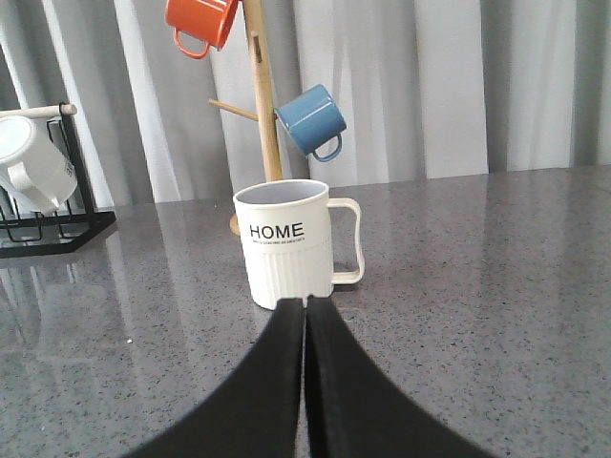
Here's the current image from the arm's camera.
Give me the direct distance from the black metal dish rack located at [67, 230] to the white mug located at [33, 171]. 139 millimeters
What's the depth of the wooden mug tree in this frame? 534 millimeters
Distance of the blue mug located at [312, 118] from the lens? 569 millimeters
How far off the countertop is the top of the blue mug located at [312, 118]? 158 millimeters
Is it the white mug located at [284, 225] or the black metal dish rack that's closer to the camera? the white mug
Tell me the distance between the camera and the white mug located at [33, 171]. 559 millimeters
